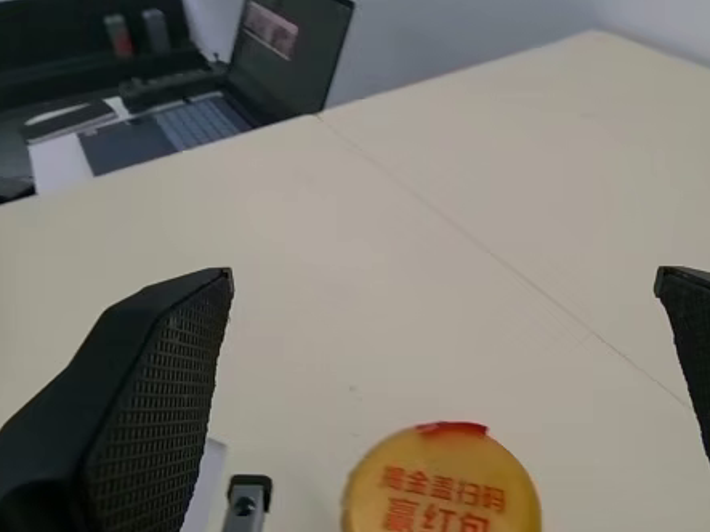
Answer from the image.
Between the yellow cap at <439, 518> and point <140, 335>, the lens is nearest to point <140, 335>.
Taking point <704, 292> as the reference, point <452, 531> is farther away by 1.0 inches.
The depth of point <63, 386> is 2.6 inches.
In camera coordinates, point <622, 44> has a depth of 29.6 inches.
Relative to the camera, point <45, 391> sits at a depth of 2.6 inches.
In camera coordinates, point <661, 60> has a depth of 27.6 inches.
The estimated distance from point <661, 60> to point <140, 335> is 30.5 inches.
